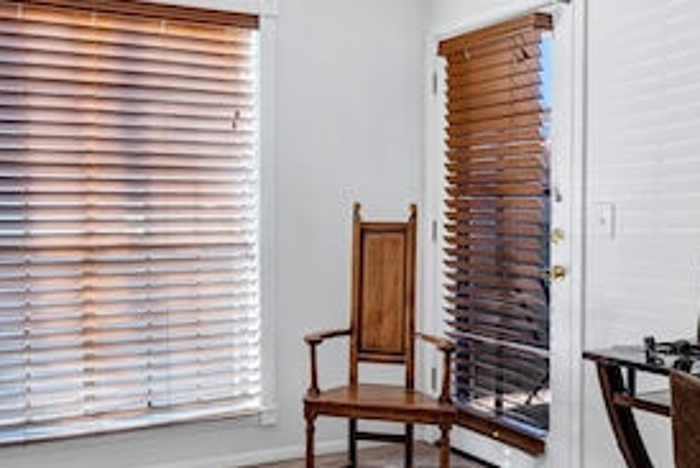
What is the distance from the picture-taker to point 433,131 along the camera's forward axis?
166 inches

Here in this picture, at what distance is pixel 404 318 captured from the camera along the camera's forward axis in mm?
3622

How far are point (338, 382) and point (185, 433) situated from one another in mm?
832

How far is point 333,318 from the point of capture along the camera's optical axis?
157 inches

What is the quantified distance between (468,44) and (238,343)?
1.79 m

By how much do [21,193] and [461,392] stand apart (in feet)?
7.53

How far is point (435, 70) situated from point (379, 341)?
4.74 feet

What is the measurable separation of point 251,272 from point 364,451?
42.2 inches

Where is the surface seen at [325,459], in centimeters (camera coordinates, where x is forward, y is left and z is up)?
(395, 14, -109)

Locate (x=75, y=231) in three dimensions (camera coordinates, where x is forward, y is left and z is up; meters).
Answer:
(3.28, 1.17, 0.01)

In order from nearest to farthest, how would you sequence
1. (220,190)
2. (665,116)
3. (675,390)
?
1. (675,390)
2. (665,116)
3. (220,190)

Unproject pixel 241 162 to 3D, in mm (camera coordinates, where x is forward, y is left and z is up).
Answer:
(3730, 520, 336)

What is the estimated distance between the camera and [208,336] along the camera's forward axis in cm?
365

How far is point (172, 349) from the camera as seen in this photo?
11.7 ft

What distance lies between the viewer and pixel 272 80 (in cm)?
376

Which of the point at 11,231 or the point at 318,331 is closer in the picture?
the point at 11,231

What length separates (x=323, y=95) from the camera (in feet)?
12.9

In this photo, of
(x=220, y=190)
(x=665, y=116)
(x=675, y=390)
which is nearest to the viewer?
(x=675, y=390)

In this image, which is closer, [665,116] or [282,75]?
[665,116]

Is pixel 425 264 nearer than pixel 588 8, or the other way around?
pixel 588 8

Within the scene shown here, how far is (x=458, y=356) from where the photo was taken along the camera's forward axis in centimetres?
409

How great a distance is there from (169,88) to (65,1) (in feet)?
1.90

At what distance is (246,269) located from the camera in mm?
3754
